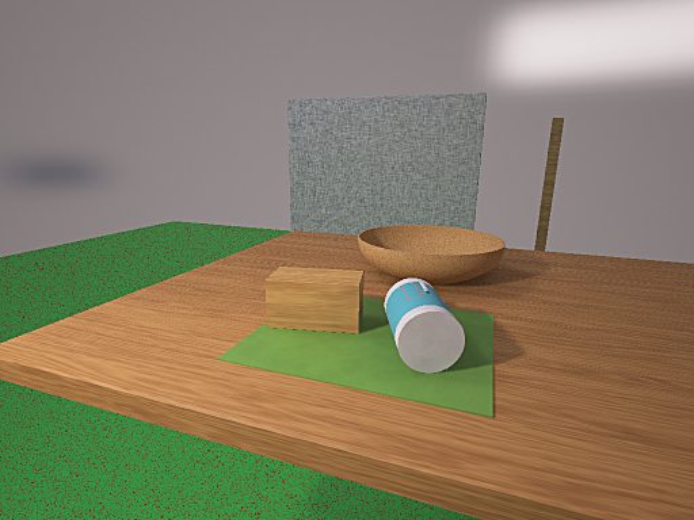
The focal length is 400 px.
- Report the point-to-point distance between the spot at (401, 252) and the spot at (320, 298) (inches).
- 7.1 inches.
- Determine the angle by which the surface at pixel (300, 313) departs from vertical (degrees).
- 0°.
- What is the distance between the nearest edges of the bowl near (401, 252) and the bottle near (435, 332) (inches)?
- 3.2 inches.
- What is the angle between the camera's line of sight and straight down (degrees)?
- 75°.
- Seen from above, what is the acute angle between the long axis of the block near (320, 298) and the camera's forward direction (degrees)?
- 83°.
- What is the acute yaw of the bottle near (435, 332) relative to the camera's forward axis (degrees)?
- 2°.
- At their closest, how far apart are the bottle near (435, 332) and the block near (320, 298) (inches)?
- 1.1 inches.
